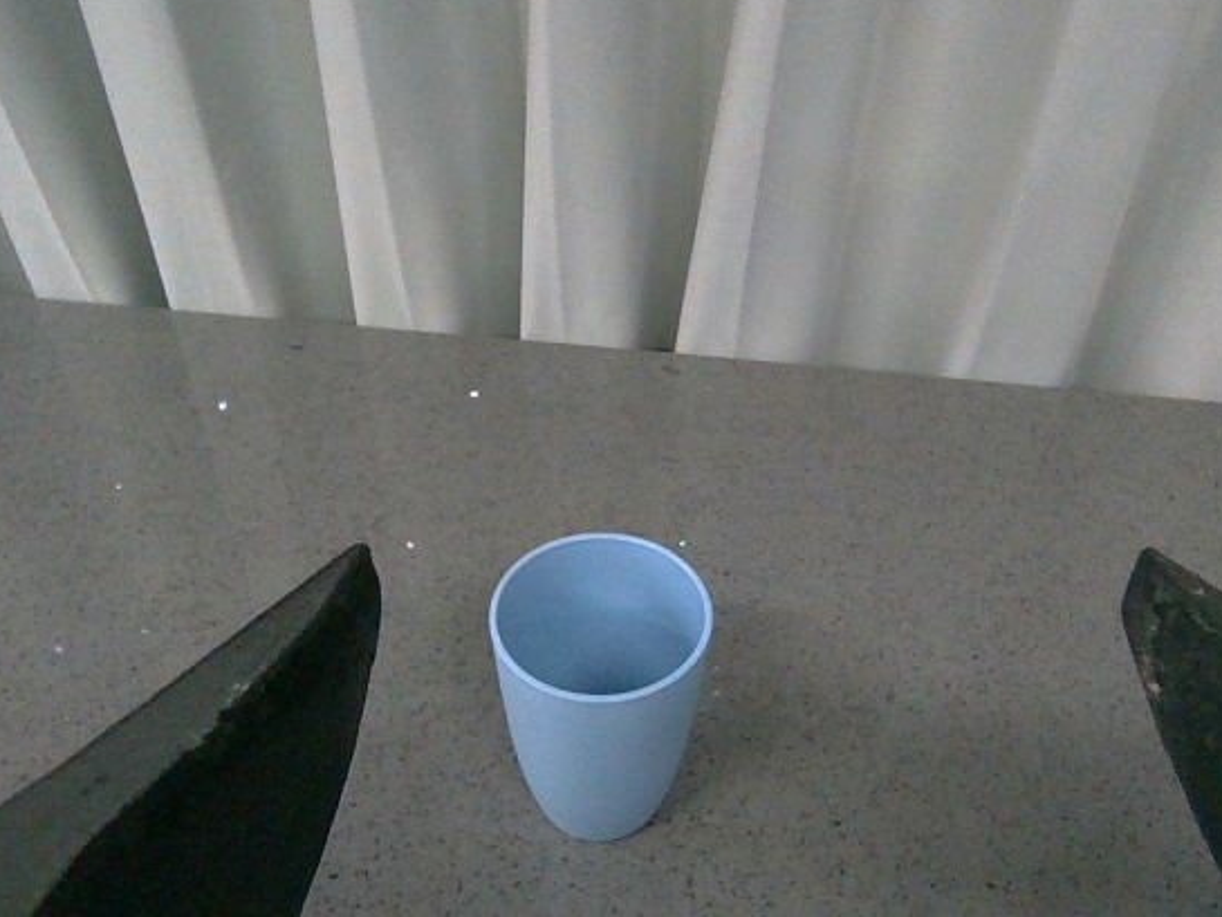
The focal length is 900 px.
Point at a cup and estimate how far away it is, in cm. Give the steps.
Location: (599, 619)
Edge pixels: (600, 534), (600, 839)
Size in pixels = 839 - 534 = 305 px
Real size: about 11.7 cm
Depth = focal length * real size / size in pixels = 900 * 11.7 / 305 = 34.5 cm
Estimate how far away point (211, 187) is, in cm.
64.1
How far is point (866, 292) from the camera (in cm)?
65.1
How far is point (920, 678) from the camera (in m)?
0.42
